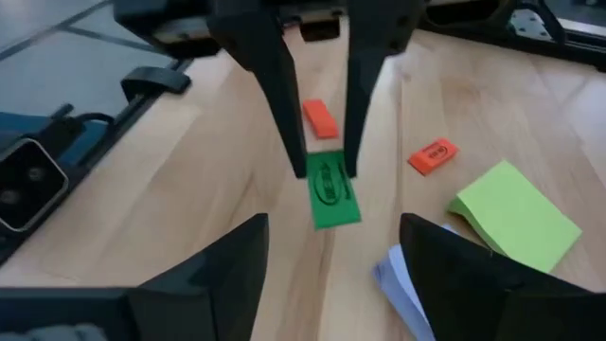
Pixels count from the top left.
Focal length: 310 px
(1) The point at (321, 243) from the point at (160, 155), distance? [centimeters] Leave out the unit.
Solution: 14.2
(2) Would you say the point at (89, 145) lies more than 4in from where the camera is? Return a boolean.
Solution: True
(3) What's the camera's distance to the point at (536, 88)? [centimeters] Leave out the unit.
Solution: 37.9
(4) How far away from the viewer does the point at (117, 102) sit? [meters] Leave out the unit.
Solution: 0.273
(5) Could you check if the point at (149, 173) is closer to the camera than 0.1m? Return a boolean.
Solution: False
